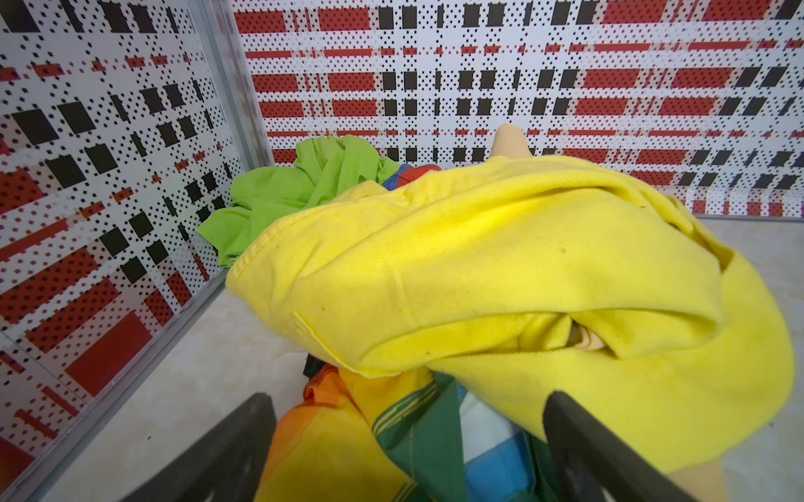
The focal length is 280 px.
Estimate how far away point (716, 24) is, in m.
0.34
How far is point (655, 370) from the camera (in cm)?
13.4
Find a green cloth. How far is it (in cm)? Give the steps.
Position in the image: (336, 162)
Edge pixels: (204, 237), (372, 146)
Span in the image = sqrt((372 - 204)^2 + (237 - 146)^2) = 191 px
True span: about 24.1 cm
Distance from the camera = focal length * true span / span in the image = 280 * 24.1 / 191 = 35.3 cm
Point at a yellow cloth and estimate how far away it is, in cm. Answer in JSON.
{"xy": [448, 274], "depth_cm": 13.9}
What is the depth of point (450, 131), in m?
0.45
